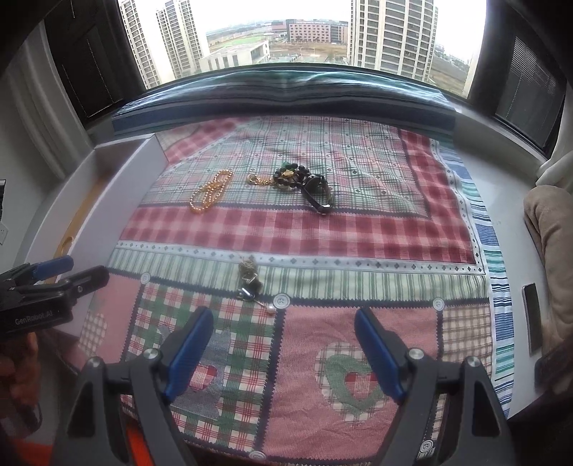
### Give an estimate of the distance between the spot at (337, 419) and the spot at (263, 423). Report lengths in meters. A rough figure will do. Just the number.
0.09

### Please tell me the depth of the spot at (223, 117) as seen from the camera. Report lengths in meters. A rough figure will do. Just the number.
0.56

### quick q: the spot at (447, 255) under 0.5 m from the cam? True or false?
True

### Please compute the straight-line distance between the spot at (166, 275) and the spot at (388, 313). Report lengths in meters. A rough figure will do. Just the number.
0.35

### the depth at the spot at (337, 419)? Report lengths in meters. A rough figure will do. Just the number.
0.21

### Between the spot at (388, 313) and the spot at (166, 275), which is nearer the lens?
spot at (388, 313)

